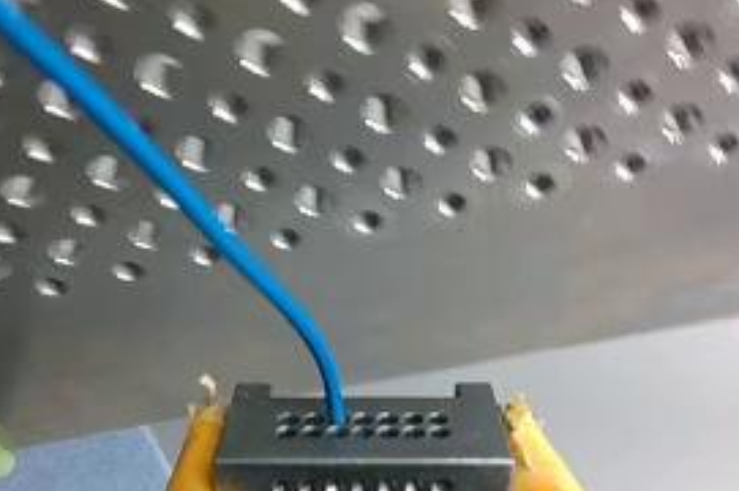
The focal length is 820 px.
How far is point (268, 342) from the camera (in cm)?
22.9
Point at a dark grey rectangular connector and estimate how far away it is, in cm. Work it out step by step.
Pixel: (404, 467)
Edges: (219, 454), (511, 454)
Size in pixels = 511 - 219 = 292 px
Physical size ≈ 4.1 cm
Depth = focal length × physical size / size in pixels = 820 × 4.1 / 292 = 11.5 cm
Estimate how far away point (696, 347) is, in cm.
24.8
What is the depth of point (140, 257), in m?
0.20
